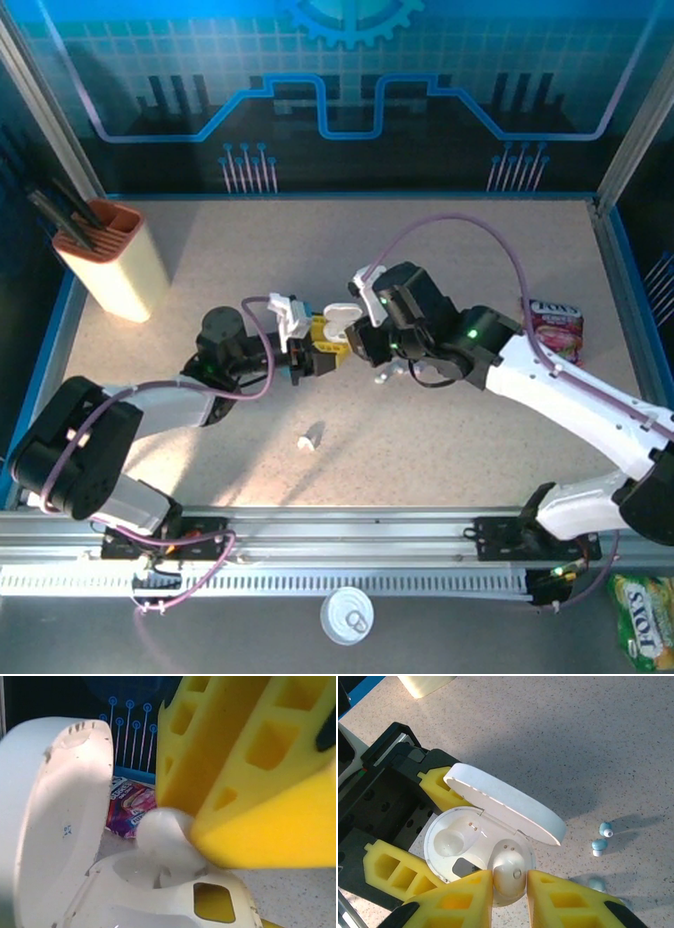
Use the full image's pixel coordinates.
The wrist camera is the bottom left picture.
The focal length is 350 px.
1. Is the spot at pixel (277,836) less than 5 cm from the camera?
No
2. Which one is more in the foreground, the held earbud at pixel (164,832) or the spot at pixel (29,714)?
That would be the held earbud at pixel (164,832).
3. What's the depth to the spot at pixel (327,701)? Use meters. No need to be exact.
About 0.06 m from the camera.
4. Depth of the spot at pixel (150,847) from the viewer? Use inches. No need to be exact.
It's about 3 in away.
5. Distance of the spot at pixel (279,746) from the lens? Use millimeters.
It's about 73 mm away.
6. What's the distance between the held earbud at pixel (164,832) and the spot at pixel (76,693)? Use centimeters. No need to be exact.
Roughly 71 cm in a straight line.
